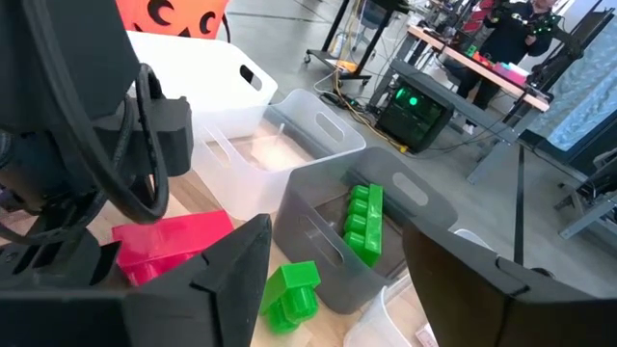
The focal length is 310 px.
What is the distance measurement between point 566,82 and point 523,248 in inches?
133.87

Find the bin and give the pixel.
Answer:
[318,208]

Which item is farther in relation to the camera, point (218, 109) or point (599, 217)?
point (599, 217)

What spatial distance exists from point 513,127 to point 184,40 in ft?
9.619

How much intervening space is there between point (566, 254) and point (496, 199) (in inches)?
26.07

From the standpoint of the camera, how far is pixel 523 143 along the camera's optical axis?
15.399 feet

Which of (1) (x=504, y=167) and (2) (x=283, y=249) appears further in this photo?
(1) (x=504, y=167)

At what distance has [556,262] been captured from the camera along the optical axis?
237.5 centimetres

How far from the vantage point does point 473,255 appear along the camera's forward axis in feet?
0.243

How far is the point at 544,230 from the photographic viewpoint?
2.728 metres

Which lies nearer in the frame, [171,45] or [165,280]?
[165,280]

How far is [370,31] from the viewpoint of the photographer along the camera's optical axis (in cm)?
364.3

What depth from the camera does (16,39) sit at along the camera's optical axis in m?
0.099

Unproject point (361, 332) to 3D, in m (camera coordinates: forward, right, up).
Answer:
(0.260, 0.044, -0.131)

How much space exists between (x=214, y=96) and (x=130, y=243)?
1.038 ft

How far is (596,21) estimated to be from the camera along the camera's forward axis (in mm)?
4006

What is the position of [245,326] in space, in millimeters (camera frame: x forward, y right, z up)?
(80, -16, -39)

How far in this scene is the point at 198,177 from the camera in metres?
0.363
